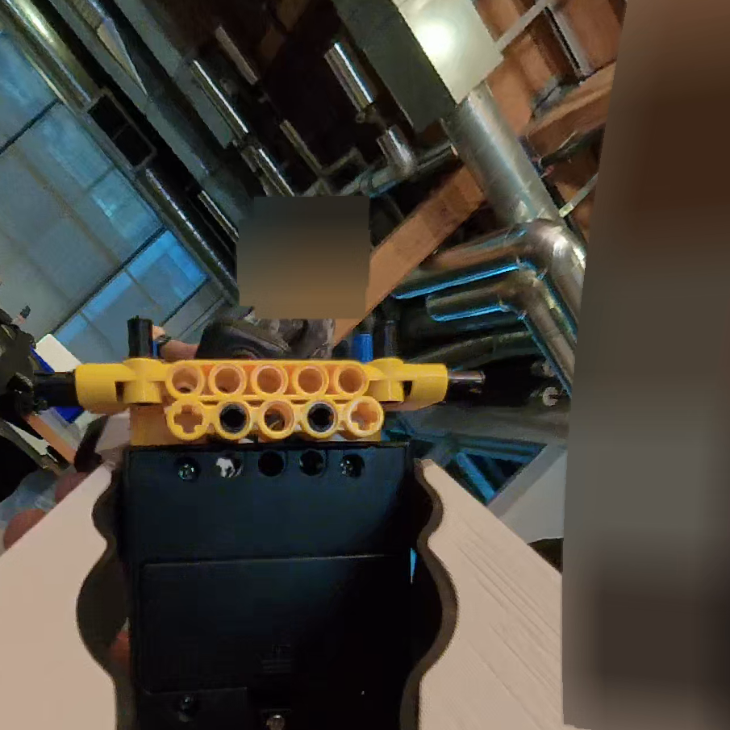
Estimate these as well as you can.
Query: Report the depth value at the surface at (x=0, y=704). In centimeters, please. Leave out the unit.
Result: 6.3
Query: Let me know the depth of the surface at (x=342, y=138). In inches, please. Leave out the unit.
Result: 175.0
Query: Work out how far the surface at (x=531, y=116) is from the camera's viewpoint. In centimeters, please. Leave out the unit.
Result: 356.0
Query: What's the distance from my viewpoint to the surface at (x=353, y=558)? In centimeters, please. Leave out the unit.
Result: 12.1
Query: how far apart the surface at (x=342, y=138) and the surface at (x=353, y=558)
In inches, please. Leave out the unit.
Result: 178.0
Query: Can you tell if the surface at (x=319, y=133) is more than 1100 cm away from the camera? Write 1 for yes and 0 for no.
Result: 0
